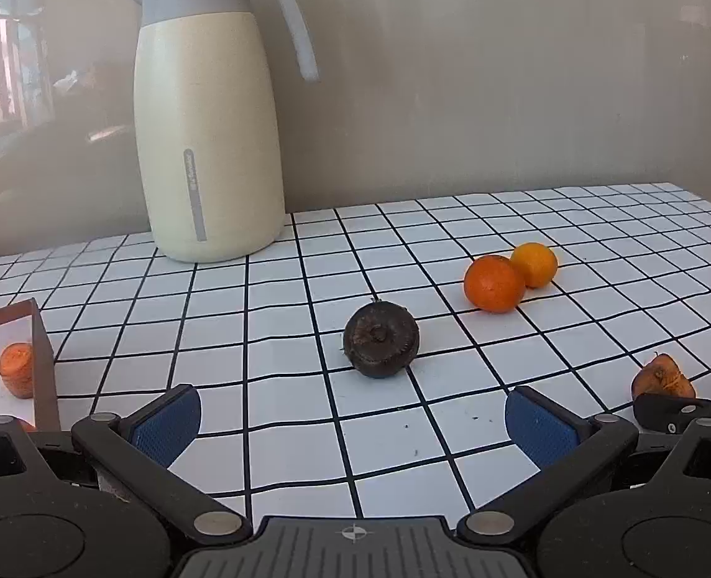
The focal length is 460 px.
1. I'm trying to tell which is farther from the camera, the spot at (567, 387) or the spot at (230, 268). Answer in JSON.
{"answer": "spot at (230, 268)"}
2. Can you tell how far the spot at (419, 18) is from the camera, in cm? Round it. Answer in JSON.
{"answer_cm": 46}
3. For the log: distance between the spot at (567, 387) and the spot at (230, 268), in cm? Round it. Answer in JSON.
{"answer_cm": 29}
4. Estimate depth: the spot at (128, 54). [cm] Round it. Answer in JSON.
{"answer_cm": 42}
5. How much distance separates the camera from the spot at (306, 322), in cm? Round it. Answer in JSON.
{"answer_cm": 32}
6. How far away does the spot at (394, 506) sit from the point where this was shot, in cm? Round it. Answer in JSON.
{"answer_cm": 19}
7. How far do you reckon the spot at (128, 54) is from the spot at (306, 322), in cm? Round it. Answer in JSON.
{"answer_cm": 37}
